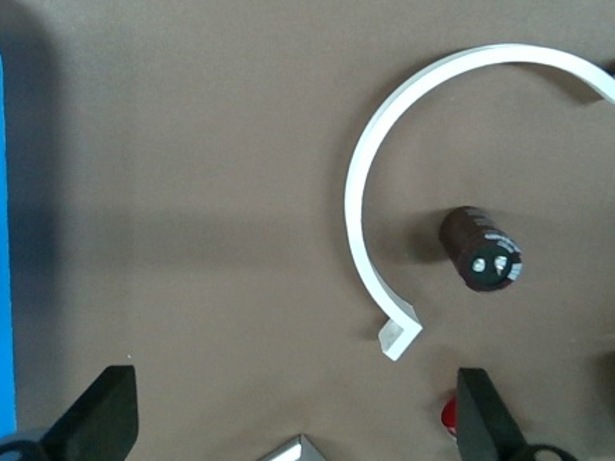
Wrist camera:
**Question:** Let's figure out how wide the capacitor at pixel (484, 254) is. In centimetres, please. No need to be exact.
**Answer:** 3 cm

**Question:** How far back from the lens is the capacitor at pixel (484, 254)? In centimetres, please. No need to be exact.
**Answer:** 25 cm

